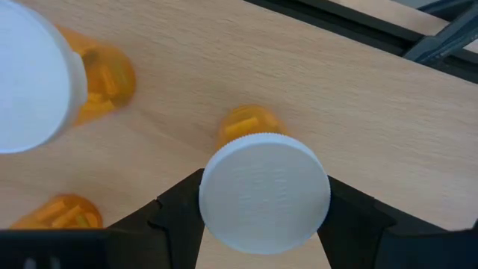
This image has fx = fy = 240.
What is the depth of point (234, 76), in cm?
14.1
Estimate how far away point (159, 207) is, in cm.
6.8
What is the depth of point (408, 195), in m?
0.164
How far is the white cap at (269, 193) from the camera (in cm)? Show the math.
Real span: about 4.3 cm
Opposite edges: (199, 193), (330, 193)
Span in the image = 330 - 199 = 131 px
Depth = focal length * real span / span in the image = 240 * 4.3 / 131 = 7.9 cm
